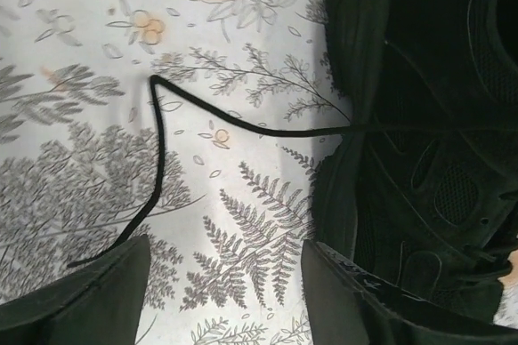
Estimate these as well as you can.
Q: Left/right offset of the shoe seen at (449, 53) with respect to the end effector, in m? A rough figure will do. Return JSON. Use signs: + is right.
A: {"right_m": 0.10}
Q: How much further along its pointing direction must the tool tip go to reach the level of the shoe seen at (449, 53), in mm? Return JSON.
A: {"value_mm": 76}
